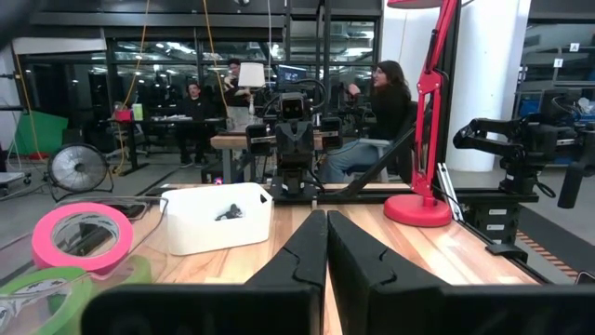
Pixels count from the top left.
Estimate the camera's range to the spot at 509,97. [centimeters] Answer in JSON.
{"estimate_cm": 418.8}
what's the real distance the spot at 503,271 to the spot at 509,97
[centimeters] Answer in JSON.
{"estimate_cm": 470.8}
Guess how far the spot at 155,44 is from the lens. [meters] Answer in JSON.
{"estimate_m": 4.363}
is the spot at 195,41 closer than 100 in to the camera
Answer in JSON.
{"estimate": false}
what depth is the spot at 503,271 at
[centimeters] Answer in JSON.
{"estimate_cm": 47.2}
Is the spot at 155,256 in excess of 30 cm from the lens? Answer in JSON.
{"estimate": true}
